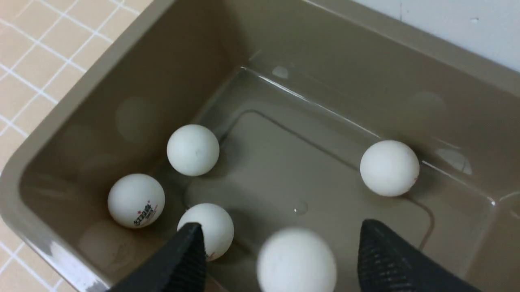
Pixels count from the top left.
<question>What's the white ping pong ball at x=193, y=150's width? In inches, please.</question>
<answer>roughly 1.5 inches</answer>
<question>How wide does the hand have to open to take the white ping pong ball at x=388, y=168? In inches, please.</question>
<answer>Approximately 1.5 inches.</answer>
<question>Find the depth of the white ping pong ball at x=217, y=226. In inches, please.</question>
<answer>Around 9.8 inches.</answer>
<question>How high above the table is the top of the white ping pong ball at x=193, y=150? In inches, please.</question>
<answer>Its top is 1.6 inches up.</answer>
